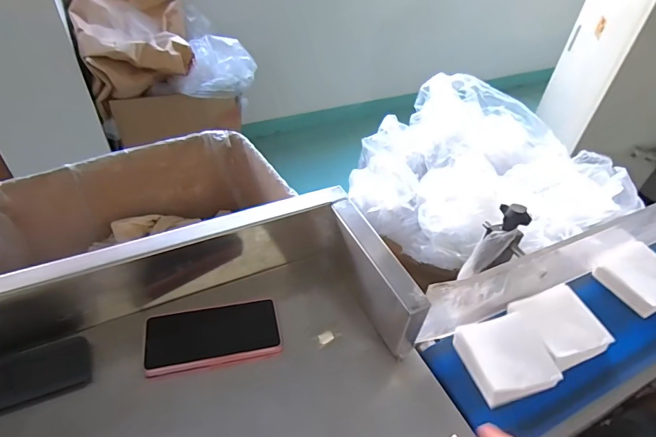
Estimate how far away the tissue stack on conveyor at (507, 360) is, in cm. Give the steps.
Edges: (488, 320), (526, 397)
True size ≈ 10.6 cm
Size in the image = √((526 − 488)² + (397 − 320)²) = 86 px
Focal length ≈ 410 px
Distance from the camera = focal length × true size / size in the image = 410 × 10.6 / 86 = 50.5 cm
